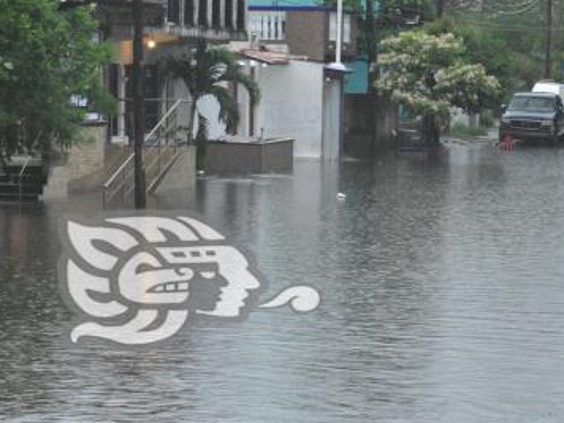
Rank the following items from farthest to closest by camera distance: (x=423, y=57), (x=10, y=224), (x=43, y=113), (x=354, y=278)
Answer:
(x=423, y=57)
(x=43, y=113)
(x=10, y=224)
(x=354, y=278)

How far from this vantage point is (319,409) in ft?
43.2

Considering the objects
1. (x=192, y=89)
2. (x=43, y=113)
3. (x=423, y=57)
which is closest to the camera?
(x=43, y=113)

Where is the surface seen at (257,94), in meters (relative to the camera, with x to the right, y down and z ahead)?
(-0.64, -3.04, 49.64)

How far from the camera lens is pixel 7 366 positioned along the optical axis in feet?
49.2

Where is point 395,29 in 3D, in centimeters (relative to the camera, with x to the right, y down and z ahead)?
(450, -725, 7604)

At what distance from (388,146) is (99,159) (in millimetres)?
31261

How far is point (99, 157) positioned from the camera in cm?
4093

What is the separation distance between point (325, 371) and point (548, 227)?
52.1ft

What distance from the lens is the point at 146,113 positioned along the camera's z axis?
49.4m

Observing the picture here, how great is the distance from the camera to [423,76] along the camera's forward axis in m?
69.0

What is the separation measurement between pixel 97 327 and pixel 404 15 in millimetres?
59870

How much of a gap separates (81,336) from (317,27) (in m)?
48.8

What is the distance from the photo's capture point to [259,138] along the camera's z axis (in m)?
53.1

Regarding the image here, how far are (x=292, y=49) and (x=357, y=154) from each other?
4220 millimetres

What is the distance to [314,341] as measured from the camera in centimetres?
1675

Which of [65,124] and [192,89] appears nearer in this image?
[65,124]

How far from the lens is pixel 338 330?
57.3ft

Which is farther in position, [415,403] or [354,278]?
[354,278]

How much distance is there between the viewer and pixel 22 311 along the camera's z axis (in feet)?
61.3

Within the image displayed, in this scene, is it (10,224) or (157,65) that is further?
(157,65)

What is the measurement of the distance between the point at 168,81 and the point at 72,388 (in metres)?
36.6

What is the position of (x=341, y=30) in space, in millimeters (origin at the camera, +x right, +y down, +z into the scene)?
(2113, -6422, 68023)
